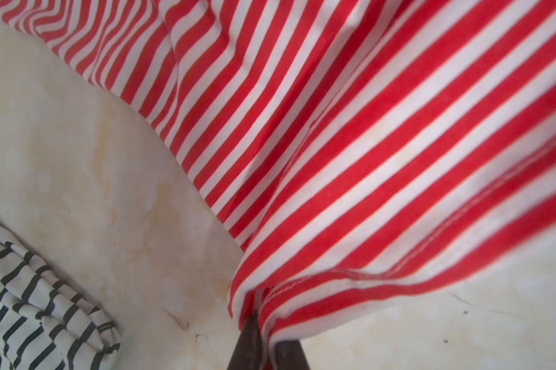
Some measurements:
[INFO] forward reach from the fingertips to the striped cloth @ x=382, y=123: 20mm
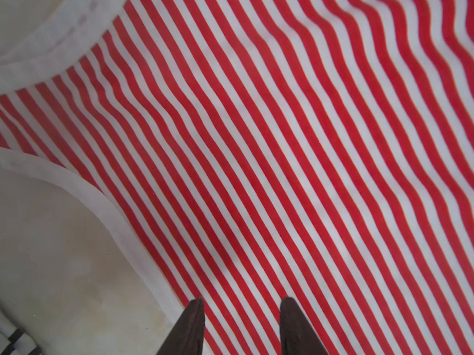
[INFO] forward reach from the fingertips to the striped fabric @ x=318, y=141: 58mm
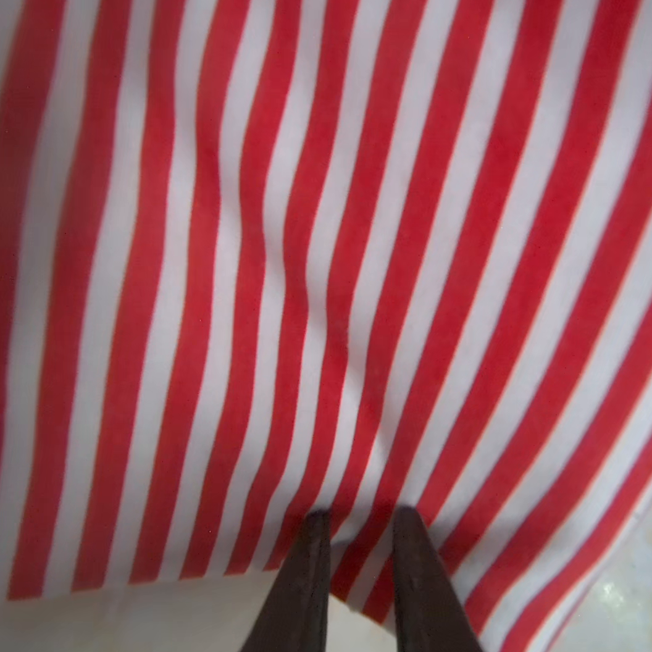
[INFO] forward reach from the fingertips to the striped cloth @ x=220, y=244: 14mm
